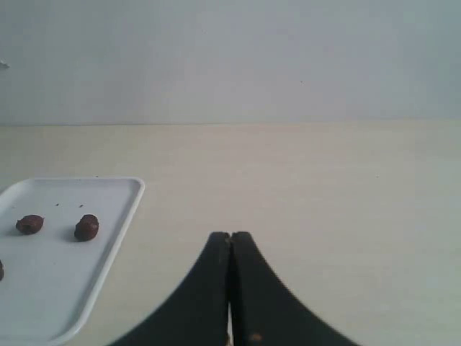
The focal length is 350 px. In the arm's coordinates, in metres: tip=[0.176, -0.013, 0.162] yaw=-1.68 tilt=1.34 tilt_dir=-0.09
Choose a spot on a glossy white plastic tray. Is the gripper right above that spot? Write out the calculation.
Glossy white plastic tray: pixel (55, 273)
Spot straight below the gripper: below the picture
Error right in the picture ~ -0.191 m
Error up in the picture ~ 0.161 m
Picture right, in the arm's axes = (cos(yaw), sin(yaw)) = (cos(-1.68), sin(-1.68)) = (-0.109, -0.994)
Picture up, in the arm's axes = (-sin(yaw), cos(yaw)) = (0.994, -0.109)
Move = error right * picture right + error up * picture up = -0.191 * (-0.109, -0.994) + 0.161 * (0.994, -0.109) = (0.181, 0.172) m
New position = tip + move = (0.176, -0.013) + (0.181, 0.172) = (0.357, 0.159) m
Distance to move = sqrt(0.181**2 + 0.172**2) = 0.250 m
Lined up (within 0.02 m)? 0.250 >= 0.02, so no
